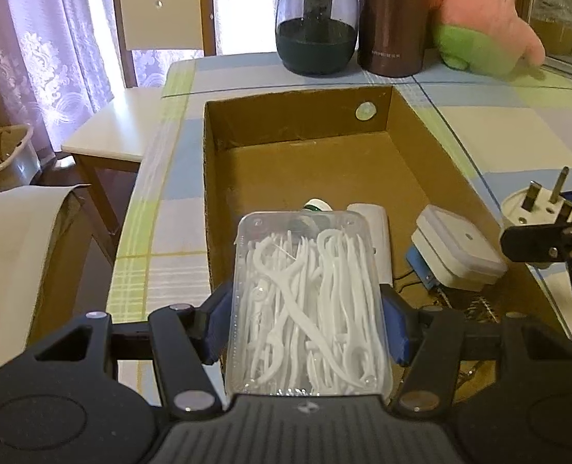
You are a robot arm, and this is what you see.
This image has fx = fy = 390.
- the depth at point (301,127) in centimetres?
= 41.9
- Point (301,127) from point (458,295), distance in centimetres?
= 25.1
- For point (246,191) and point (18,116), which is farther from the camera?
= point (18,116)
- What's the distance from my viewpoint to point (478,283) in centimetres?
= 24.7
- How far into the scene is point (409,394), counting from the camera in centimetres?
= 6.5
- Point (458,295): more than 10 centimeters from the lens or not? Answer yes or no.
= yes
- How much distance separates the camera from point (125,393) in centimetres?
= 6.2
